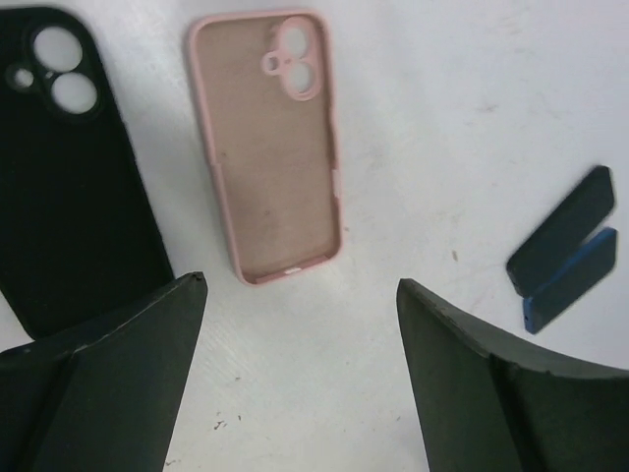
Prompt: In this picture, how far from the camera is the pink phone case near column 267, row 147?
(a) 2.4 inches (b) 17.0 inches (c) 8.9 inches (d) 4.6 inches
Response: c

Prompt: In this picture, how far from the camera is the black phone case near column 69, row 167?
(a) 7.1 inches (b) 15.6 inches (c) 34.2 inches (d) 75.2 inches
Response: a

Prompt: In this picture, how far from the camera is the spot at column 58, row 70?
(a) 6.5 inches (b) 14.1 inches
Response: a

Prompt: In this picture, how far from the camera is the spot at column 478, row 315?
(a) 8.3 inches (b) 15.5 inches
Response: b

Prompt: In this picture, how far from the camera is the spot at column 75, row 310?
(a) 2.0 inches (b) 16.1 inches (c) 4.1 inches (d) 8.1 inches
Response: d

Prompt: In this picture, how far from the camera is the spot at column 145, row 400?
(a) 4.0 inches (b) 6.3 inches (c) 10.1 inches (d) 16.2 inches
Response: a

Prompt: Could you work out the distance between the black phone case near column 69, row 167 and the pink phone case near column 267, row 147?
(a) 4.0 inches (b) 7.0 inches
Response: a

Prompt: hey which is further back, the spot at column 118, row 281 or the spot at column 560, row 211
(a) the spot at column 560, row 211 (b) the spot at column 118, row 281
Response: a

